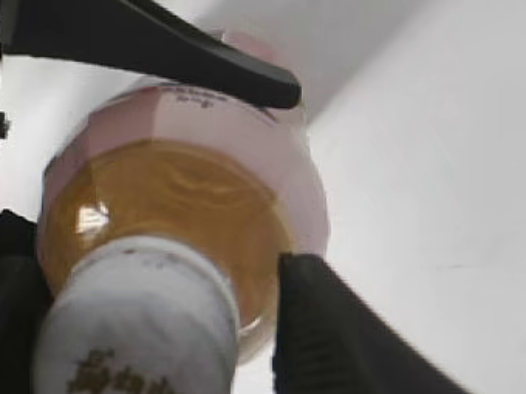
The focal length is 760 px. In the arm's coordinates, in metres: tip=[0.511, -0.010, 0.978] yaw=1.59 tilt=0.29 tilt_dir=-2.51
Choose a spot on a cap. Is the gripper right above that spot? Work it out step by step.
Cap: pixel (132, 359)
Going straight down, the gripper lands at: (160, 315)
Gap right in the image: about 0.000 m
Gap up in the image: about 0.004 m
Image right, in the arm's axes = (cos(yaw), sin(yaw)) = (cos(1.59), sin(1.59)) = (-0.019, 1.000)
Image up, in the arm's axes = (-sin(yaw), cos(yaw)) = (-1.000, -0.019)
Move = gap right * image right + gap up * image up = 0.000 * (-0.019, 1.000) + 0.004 * (-1.000, -0.019) = (-0.004, 0.000) m
New position = tip + move = (0.511, -0.010) + (-0.004, 0.000) = (0.507, -0.010) m
Distance to move = sqrt((-0.004)^2 + 0.000^2) = 0.004 m
Lined up (within 0.02 m)? 0.004 < 0.02, so yes
